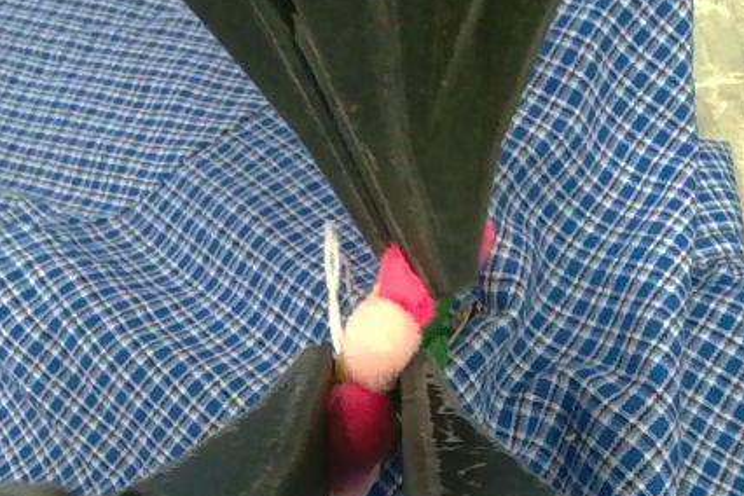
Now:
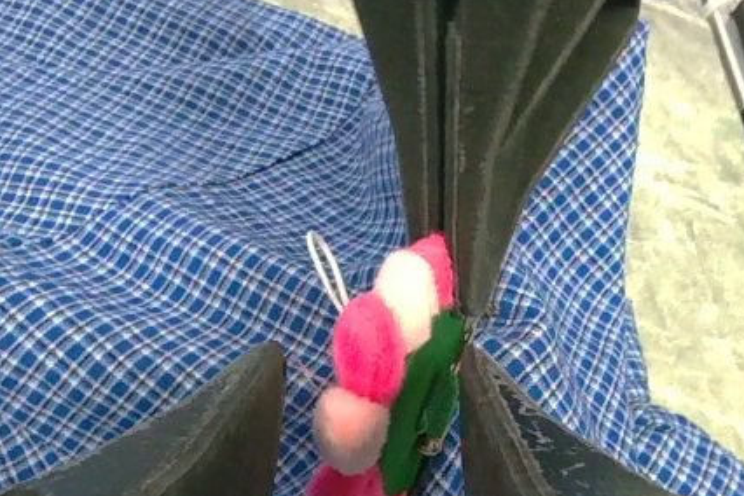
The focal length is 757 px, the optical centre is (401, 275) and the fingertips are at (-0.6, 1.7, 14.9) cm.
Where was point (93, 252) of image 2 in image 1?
[139, 232]
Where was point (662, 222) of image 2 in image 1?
out of view
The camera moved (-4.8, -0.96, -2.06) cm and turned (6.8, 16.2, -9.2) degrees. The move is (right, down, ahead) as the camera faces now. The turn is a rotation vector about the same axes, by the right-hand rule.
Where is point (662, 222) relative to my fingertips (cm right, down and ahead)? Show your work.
Same point in image 1: out of view, so can't triangulate
Depth ≈ 32.4 cm
Right of the camera = (x - centre x) * depth / focal length = (662 - 401) * 32.4 / 757 = 11.2 cm
Down from the camera = (y - centre y) * depth / focal length = (222 - 275) * 32.4 / 757 = -2.3 cm
From the fingertips = (right, down, depth) - fingertips = (11.2, -2.3, 32.4) - (-0.6, 1.7, 14.9) = (11.8, -4.0, 17.5) cm
Between the fingers? no
